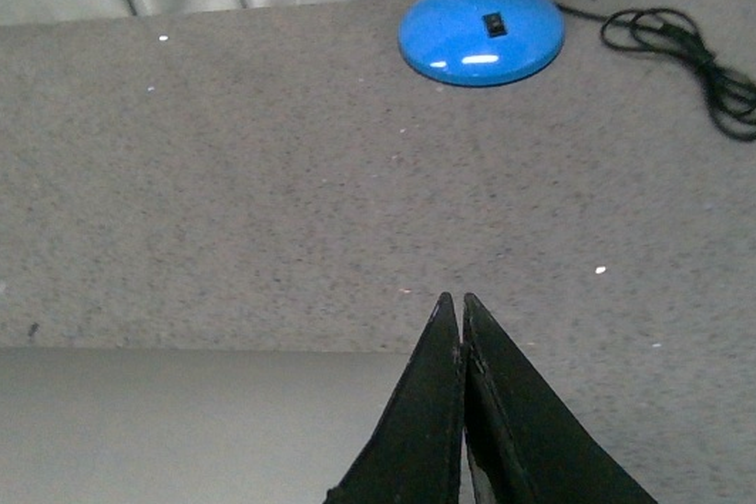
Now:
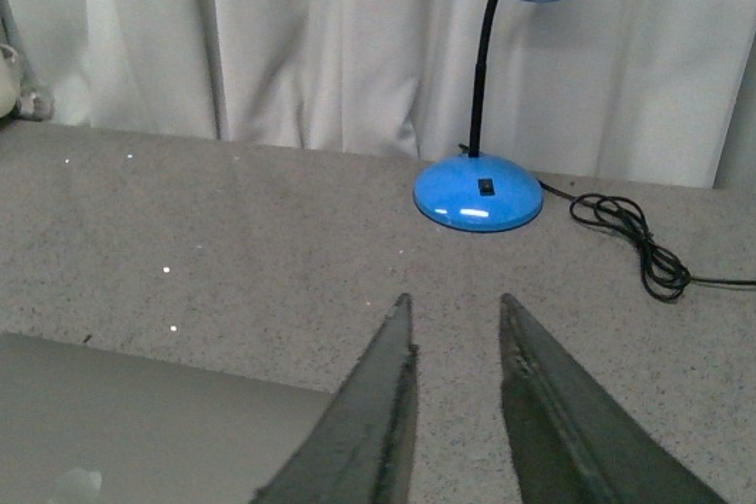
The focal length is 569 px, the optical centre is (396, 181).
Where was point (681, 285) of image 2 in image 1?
out of view
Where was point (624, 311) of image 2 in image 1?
[698, 162]
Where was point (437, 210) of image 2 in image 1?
[434, 63]
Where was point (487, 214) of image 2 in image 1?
[497, 58]
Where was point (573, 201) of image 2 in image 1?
[603, 23]
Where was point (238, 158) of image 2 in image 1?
[166, 38]
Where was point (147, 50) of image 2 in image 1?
out of view
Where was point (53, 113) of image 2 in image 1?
out of view
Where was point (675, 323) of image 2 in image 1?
out of view
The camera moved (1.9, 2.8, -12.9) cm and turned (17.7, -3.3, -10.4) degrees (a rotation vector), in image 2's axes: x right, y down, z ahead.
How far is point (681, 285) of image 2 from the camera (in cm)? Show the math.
In image 1: out of view, so can't triangulate
Depth by eye: about 47.2 cm
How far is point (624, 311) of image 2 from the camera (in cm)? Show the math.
In image 1: (698, 162)
Lens distortion: small
Corrected for the turn = (698, 162) rotated by (-17.7, 3.3, 10.4) degrees = (741, 408)
Disparity in x = 741 - 624 = 117 px
Pixels from centre = 741 - 396 = 345 px
Depth = (focal length * move right - pixels from centre * move ahead) / disparity = (569 * 1.9 - 345 * (-12.9)) / 117 = (1081.1 - (-4450.5)) / 117 = 5531.6 / 117 = 47.3 cm
